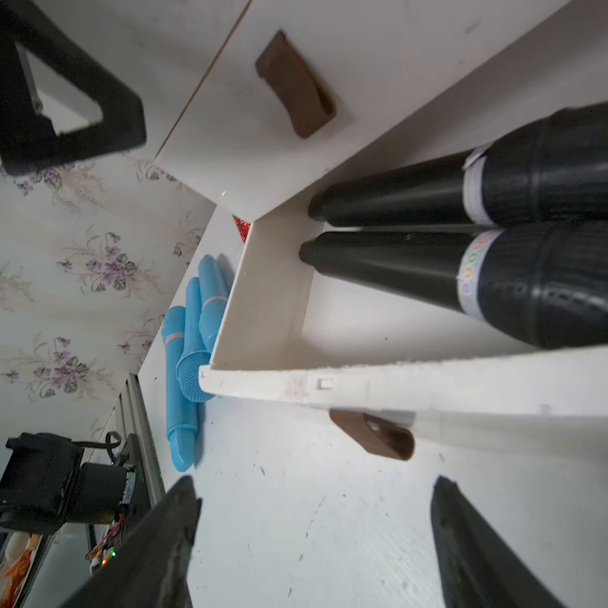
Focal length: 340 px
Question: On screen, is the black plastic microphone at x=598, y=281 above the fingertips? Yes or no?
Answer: Yes.

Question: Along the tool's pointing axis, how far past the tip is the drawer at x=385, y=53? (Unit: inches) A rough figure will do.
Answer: Still 4 in.

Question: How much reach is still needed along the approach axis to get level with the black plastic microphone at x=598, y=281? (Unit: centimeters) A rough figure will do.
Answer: About 3 cm, forward only.

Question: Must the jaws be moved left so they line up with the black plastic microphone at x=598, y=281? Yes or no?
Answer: No

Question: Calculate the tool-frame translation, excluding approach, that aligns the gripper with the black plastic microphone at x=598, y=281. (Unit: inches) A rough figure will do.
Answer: Move the gripper 3 in to the right and 2 in up.

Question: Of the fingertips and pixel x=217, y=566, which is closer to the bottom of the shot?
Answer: Pixel x=217, y=566 is closer to the bottom edge than the fingertips.

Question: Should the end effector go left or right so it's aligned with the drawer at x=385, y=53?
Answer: right

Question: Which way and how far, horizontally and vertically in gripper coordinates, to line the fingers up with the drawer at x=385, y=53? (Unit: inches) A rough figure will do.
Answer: The sideways and vertical offset from the gripper's axis to the drawer at x=385, y=53 is 1 in to the right and 4 in up.

